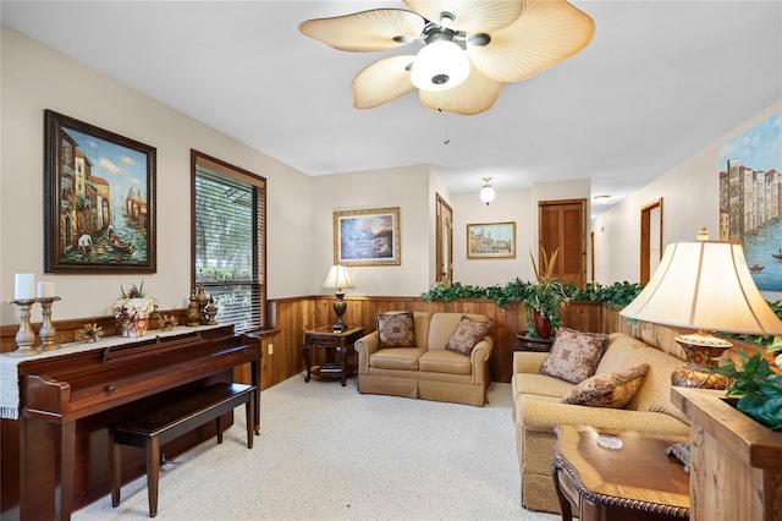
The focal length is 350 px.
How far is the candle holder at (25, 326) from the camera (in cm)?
181.9
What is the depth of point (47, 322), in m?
1.916
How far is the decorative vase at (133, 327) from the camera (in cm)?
235.7
